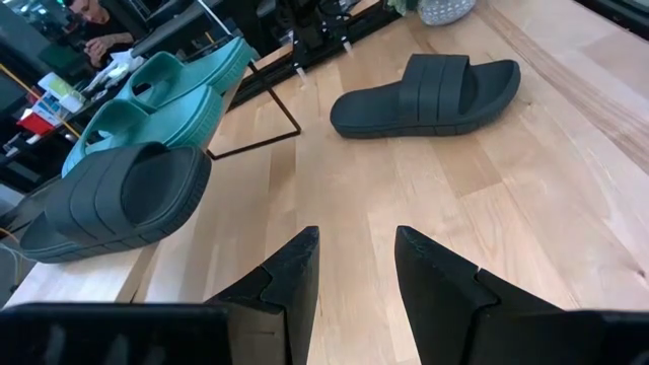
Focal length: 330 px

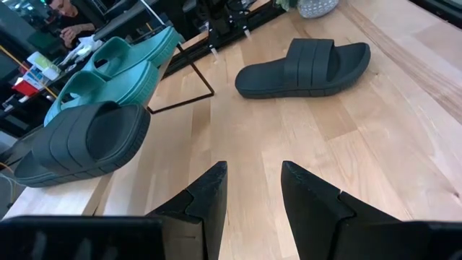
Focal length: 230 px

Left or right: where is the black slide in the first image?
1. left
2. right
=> 2
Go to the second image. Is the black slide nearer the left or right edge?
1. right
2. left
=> 1
